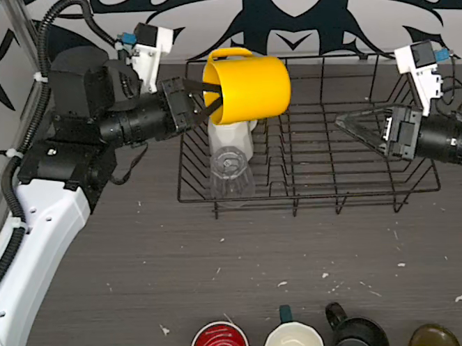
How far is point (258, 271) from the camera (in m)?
0.917
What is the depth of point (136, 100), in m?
0.639
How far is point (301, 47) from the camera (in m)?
1.250
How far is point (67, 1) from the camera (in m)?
0.546
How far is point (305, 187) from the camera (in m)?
0.995
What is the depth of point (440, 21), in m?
1.201
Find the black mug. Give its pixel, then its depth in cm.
(361, 345), 83.0 cm
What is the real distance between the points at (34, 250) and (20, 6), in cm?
81.9
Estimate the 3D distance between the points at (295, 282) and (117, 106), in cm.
46.0
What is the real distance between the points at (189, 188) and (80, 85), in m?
0.421
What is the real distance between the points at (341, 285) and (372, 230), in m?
0.122
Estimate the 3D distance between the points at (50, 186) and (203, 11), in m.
0.717
